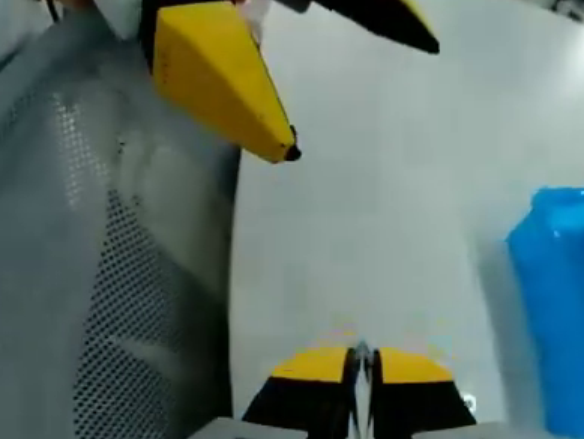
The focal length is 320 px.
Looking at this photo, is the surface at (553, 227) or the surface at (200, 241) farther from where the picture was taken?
surface at (200, 241)
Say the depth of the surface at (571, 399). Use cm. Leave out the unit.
10.8
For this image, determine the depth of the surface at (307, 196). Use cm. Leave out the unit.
22.3
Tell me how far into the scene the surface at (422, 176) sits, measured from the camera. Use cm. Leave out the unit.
22.7
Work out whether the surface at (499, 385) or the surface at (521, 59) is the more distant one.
surface at (521, 59)
